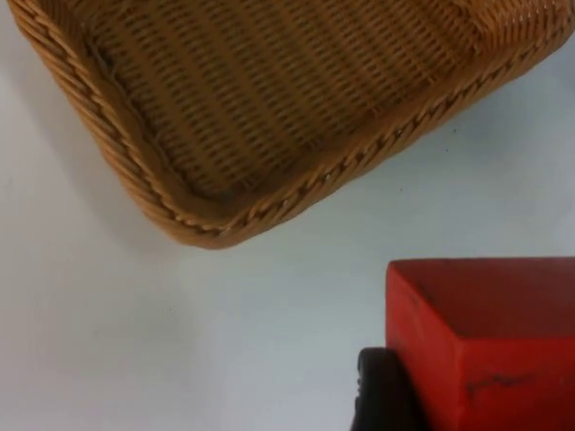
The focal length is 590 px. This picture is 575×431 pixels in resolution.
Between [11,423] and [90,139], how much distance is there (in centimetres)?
15.3

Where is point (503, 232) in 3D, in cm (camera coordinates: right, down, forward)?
(13.6, 1.1, 37.3)

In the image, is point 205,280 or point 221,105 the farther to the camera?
point 221,105

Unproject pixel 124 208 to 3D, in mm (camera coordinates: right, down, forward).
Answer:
(-90, -4, 328)

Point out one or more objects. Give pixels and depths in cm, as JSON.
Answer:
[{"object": "red block", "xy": [496, 346], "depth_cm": 7.7}]

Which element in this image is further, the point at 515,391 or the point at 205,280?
the point at 205,280

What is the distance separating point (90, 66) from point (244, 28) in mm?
108

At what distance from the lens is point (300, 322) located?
0.328m

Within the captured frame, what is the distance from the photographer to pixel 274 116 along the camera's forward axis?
35.2cm

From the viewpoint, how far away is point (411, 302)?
10.3cm

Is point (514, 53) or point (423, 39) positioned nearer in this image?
point (514, 53)

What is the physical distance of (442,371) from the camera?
84 millimetres

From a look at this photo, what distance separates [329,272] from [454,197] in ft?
0.320

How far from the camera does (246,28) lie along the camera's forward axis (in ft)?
1.204

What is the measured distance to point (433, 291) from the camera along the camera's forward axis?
100 mm

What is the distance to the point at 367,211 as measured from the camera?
358mm

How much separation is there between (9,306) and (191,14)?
0.196 meters

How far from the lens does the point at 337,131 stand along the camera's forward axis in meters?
0.359
